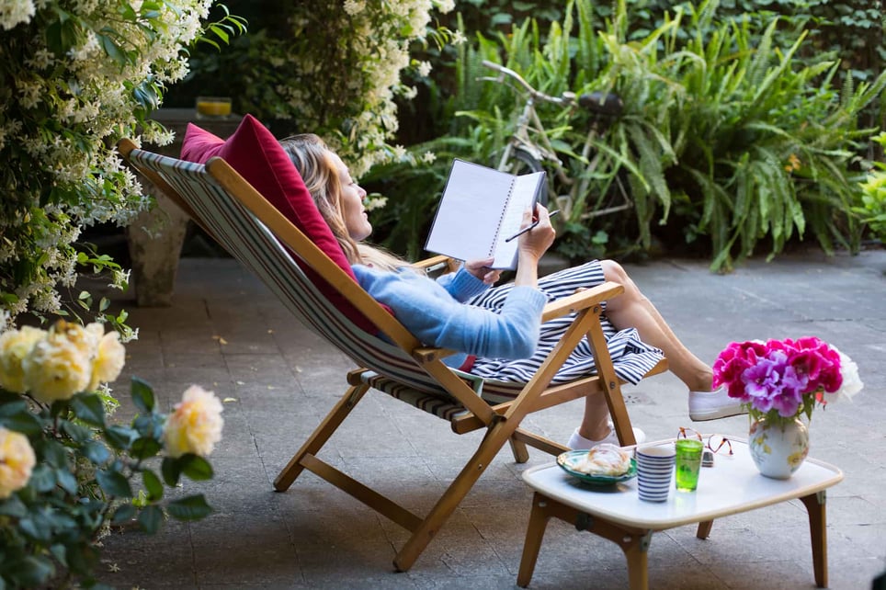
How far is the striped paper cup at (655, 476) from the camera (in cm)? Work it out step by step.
Edges: (655, 442), (655, 503)
True span ≈ 12.4 cm
Apparent span = 503 - 442 = 61 px
Focal length ≈ 1040 px
Depth = focal length * true span / apparent span = 1040 * 12.4 / 61 = 211.4 cm
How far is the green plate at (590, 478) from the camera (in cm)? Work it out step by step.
Edges: (556, 462), (636, 474)
True span ≈ 17.1 cm
Apparent span = sqrt((636 - 556)^2 + (474 - 462)^2) = 81 px
Depth = focal length * true span / apparent span = 1040 * 17.1 / 81 = 219.6 cm
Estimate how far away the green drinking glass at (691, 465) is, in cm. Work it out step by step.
Edges: (689, 438), (688, 492)
True span ≈ 11.3 cm
Apparent span = sqrt((689 - 688)^2 + (492 - 438)^2) = 54 px
Depth = focal length * true span / apparent span = 1040 * 11.3 / 54 = 217.6 cm
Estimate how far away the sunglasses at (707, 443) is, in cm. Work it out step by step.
Edges: (677, 436), (733, 449)
True span ≈ 13.5 cm
Apparent span = sqrt((733 - 677)^2 + (449 - 436)^2) = 57 px
Depth = focal length * true span / apparent span = 1040 * 13.5 / 57 = 246.3 cm
